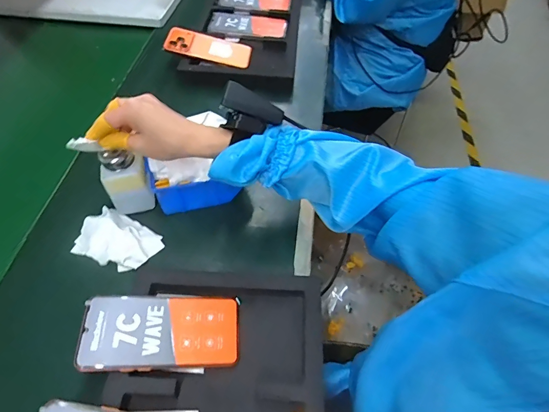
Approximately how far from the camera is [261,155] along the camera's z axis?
38.5cm

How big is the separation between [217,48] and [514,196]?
1.964 feet

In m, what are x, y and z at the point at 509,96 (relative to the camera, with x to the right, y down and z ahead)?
(1.037, -0.485, 1.564)

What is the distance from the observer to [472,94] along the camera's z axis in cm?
162.0

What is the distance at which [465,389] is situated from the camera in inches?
9.39

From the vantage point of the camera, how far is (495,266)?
8.99 inches

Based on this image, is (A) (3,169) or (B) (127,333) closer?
(B) (127,333)

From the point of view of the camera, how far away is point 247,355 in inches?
15.88

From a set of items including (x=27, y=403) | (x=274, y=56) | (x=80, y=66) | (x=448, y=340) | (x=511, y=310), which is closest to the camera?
(x=511, y=310)

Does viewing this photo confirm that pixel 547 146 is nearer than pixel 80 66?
No

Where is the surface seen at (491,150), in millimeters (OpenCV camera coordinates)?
(1000, -256, 1634)

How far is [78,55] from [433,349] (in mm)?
943

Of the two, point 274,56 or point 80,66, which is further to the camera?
point 80,66

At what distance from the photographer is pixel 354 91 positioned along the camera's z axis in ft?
3.297

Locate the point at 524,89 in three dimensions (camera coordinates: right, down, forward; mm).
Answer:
(1099, -512, 1556)

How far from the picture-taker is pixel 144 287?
1.366ft

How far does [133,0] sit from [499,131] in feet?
5.144

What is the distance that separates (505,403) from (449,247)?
0.116m

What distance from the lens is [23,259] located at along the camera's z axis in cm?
45.5

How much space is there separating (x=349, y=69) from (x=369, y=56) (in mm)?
63

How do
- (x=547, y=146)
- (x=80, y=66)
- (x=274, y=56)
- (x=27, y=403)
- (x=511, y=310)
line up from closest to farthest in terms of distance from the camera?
(x=511, y=310) < (x=27, y=403) < (x=274, y=56) < (x=80, y=66) < (x=547, y=146)

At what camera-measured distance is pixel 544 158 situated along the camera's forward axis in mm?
1543

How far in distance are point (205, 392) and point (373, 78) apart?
2.935 ft
